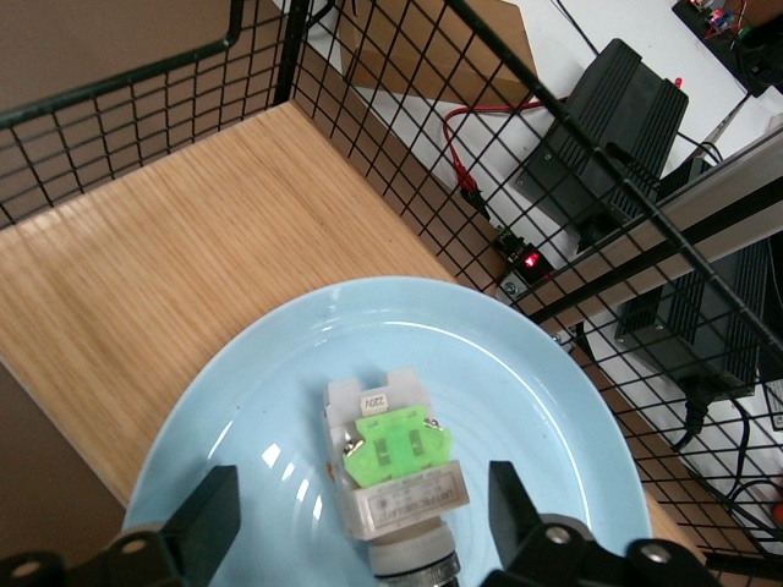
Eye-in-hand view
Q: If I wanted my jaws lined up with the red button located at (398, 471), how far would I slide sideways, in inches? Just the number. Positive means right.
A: 0.4
